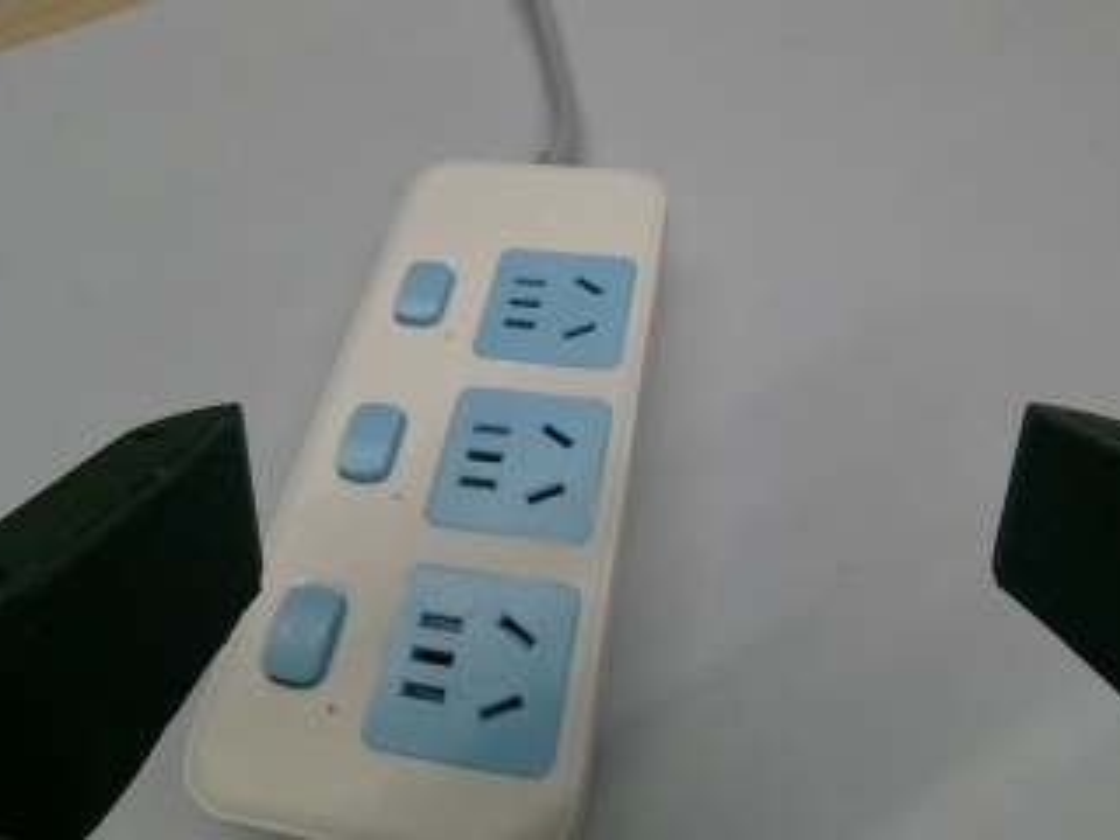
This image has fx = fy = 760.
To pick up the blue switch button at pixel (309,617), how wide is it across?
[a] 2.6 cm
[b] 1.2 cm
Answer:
b
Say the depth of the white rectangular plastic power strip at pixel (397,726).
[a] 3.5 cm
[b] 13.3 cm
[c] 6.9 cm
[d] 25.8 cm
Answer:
b
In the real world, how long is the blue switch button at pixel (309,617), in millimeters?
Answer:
19 mm.
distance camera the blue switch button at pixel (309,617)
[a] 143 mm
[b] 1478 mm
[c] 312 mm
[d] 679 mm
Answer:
a
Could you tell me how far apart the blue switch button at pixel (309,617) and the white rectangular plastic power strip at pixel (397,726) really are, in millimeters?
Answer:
27 mm.
